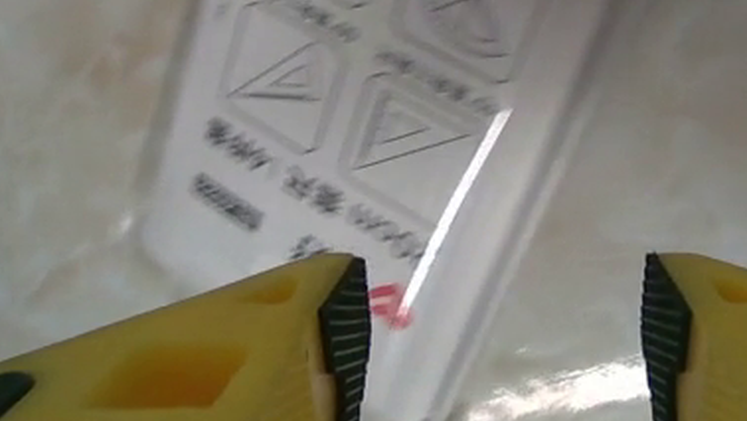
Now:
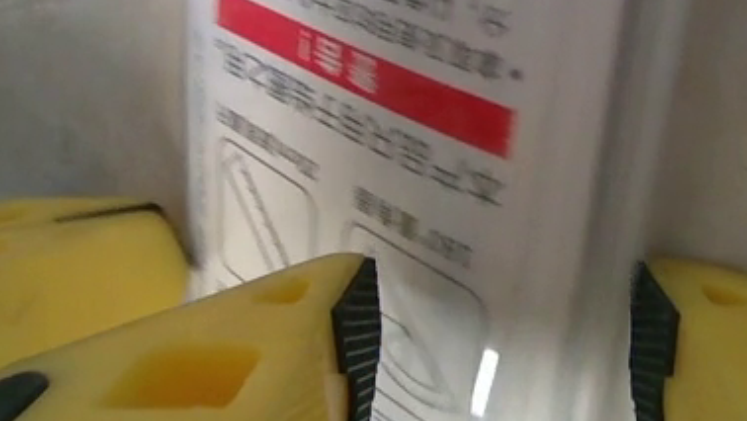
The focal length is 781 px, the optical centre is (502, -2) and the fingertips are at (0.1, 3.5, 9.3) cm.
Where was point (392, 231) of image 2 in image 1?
out of view
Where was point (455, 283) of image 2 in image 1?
out of view
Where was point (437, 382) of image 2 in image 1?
[493, 34]
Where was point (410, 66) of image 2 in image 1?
out of view
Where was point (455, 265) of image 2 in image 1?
out of view
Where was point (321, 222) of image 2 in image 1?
out of view
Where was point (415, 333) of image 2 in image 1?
out of view
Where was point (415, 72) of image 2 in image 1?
out of view
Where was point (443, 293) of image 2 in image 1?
out of view
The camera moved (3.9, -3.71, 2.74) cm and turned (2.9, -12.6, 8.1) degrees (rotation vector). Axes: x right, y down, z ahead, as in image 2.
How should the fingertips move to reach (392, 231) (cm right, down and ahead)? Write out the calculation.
In image 1: out of view, so can't triangulate
Estimated depth ≈ 10.3 cm
Right of the camera = (x - centre x) × depth / focal length = (392 - 502) × 10.3 / 781 = -1.5 cm
Down from the camera = (y - centre y) × depth / focal length = (231 - (-2)) × 10.3 / 781 = 3.1 cm
From the fingertips = (right, down, depth) - fingertips = (-1.5, 3.1, 10.3) - (0.1, 3.5, 9.3) = (-1.6, -0.4, 1.0) cm
Between the fingers? maybe
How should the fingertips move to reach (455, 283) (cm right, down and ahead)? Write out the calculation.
In image 1: out of view, so can't triangulate
Estimated depth ≈ 9.9 cm
Right of the camera = (x - centre x) × depth / focal length = (455 - 502) × 9.9 / 781 = -0.6 cm
Down from the camera = (y - centre y) × depth / focal length = (283 - (-2)) × 9.9 / 781 = 3.6 cm
From the fingertips = (right, down, depth) - fingertips = (-0.6, 3.6, 9.9) - (0.1, 3.5, 9.3) = (-0.7, 0.1, 0.6) cm
Between the fingers? yes
